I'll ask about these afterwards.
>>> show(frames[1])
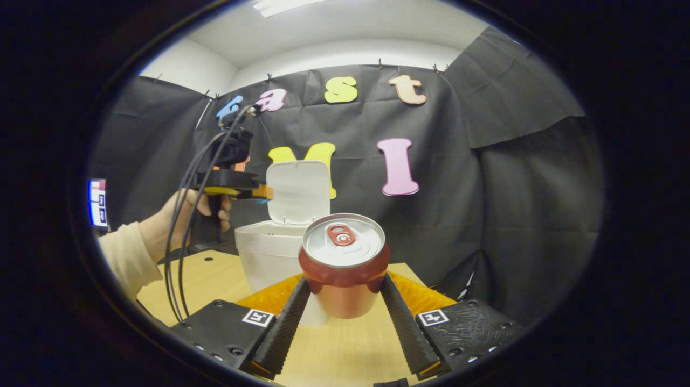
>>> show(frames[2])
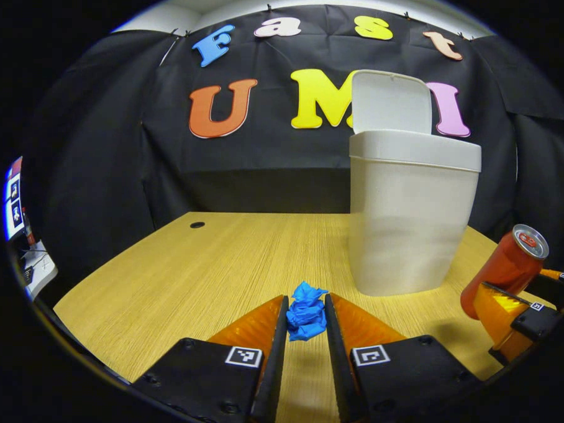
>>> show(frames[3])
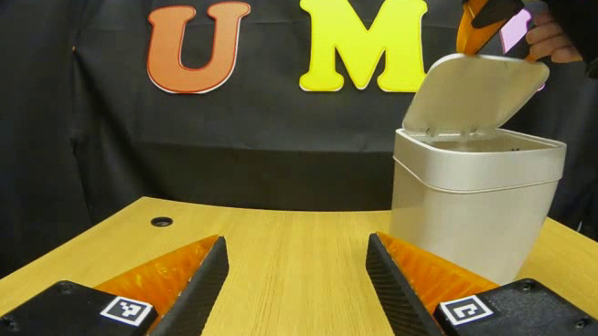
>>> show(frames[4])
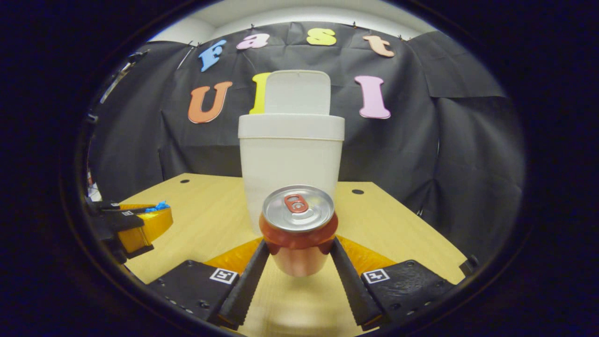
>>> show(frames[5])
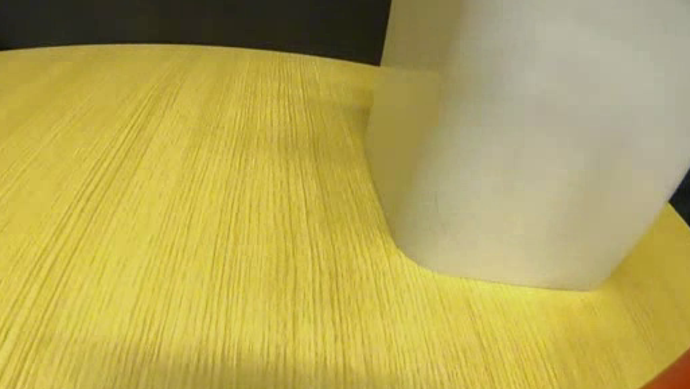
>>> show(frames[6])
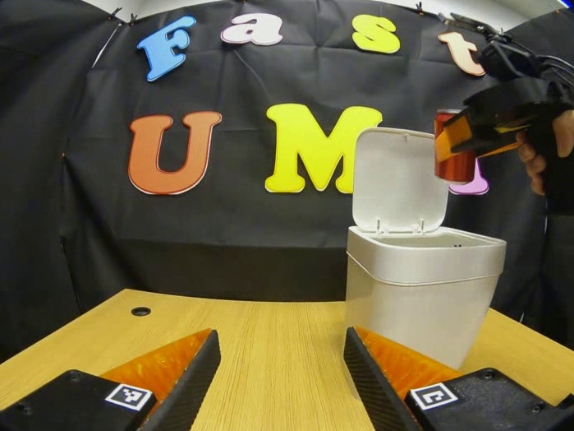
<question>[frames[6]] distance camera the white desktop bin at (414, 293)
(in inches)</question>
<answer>9.5 inches, roughly.</answer>
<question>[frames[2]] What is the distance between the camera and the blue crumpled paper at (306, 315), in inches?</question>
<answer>Depth: 4.5 inches.</answer>
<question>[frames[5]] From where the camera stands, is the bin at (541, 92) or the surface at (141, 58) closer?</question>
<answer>Closer: the bin at (541, 92)</answer>
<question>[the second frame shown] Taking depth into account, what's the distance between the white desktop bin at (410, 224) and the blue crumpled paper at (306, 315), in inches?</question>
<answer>My estimate is 7.4 inches.</answer>
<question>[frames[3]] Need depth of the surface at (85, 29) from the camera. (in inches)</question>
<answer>25.6 inches or so.</answer>
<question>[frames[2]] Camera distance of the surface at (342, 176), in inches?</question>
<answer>Around 26.5 inches.</answer>
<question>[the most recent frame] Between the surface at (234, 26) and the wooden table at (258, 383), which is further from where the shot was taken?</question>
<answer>The surface at (234, 26), by depth.</answer>
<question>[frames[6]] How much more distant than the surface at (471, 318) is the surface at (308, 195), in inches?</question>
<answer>Depth difference is 19.0 inches.</answer>
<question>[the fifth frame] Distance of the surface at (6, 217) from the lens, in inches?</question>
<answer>It's 7.4 inches away.</answer>
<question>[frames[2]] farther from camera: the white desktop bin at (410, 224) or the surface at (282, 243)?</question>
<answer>The surface at (282, 243) is the more distant one.</answer>
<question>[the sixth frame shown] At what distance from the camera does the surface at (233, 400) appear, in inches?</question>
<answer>About 11.5 inches from the camera.</answer>
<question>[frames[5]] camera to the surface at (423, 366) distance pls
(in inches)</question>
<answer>That's 6.9 inches.</answer>
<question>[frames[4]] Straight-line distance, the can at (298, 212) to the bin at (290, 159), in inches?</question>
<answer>About 6.5 inches.</answer>
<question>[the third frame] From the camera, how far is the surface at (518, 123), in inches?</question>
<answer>About 25.6 inches.</answer>
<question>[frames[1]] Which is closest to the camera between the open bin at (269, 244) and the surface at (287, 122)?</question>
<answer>It's the open bin at (269, 244).</answer>
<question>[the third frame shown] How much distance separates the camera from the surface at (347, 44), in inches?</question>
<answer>26.3 inches.</answer>
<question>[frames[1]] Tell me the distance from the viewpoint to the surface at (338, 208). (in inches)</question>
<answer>Roughly 30.6 inches.</answer>
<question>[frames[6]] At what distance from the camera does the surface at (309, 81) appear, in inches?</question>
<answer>28.5 inches or so.</answer>
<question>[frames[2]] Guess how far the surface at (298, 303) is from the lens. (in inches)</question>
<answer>Roughly 5.0 inches.</answer>
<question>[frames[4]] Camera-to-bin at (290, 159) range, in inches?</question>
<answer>I'd say 10.2 inches.</answer>
